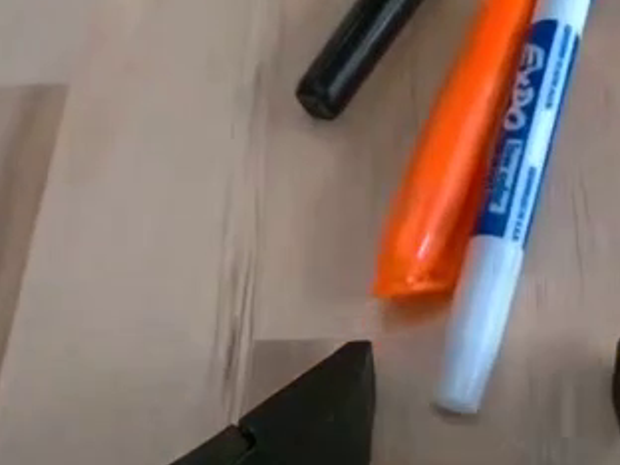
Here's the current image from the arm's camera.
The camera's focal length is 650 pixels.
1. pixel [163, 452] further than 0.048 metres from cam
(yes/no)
yes
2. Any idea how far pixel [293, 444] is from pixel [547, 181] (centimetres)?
7.6 centimetres
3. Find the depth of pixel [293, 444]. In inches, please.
2.8 inches
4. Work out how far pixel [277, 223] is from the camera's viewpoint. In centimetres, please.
12.7 centimetres
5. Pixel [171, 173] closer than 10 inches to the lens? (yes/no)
yes
